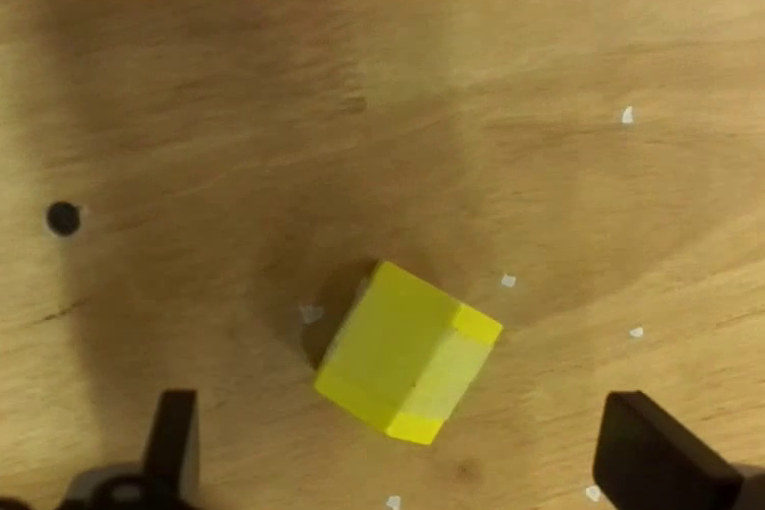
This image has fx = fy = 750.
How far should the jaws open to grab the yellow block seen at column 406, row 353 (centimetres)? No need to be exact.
4cm.
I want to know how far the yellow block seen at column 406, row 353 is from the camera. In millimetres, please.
199mm.
